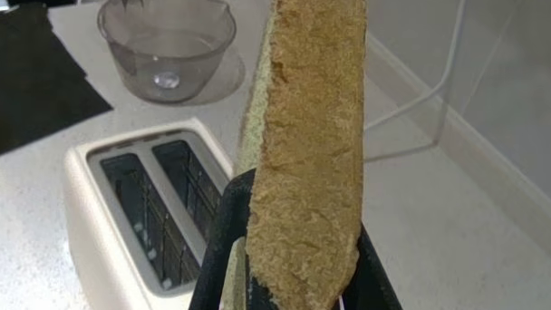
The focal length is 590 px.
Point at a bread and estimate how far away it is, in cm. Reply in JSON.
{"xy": [306, 186], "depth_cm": 8.9}
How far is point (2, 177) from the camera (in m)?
0.641
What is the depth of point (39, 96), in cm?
73.5
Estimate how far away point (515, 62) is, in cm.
64.1
